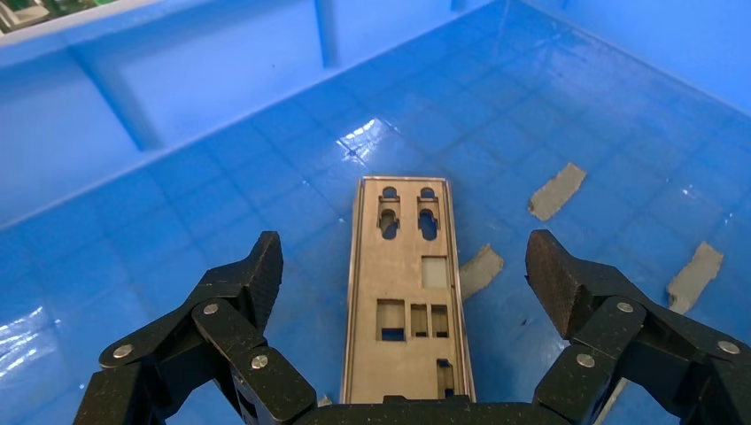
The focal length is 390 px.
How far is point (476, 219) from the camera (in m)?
0.191
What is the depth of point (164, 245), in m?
0.176
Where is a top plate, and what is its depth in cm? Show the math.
Pixel: (407, 292)
Endpoints: (348, 289), (460, 289)
Size in pixels = 460 - 348 = 112 px
Actual size ~ 4.6 cm
Depth = focal length * actual size / size in pixels = 390 * 4.6 / 112 = 16.0 cm
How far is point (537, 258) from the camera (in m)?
0.147
